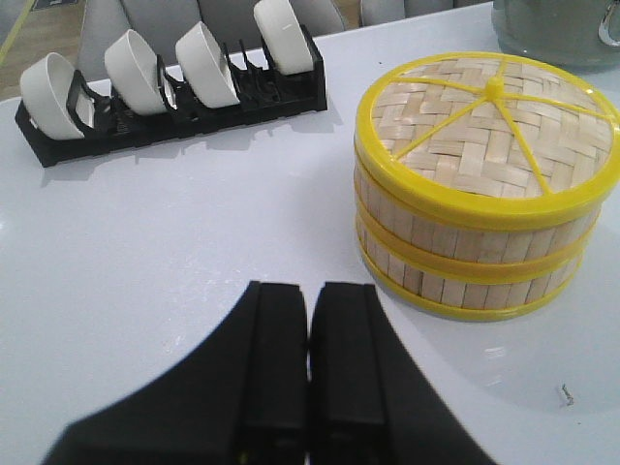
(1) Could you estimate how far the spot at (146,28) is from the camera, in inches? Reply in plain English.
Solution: From the lens, the spot at (146,28) is about 34 inches away.
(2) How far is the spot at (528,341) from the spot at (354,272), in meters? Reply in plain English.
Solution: The segment joining the spot at (528,341) and the spot at (354,272) has a length of 0.16 meters.
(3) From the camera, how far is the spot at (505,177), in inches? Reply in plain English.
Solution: The z-distance from the camera to the spot at (505,177) is 14 inches.
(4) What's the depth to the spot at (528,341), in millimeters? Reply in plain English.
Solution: Relative to the camera, the spot at (528,341) sits at a depth of 407 millimeters.
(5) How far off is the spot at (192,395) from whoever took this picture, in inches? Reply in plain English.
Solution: The spot at (192,395) appears at a camera distance of 3 inches.
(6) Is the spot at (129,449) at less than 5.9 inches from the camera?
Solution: Yes
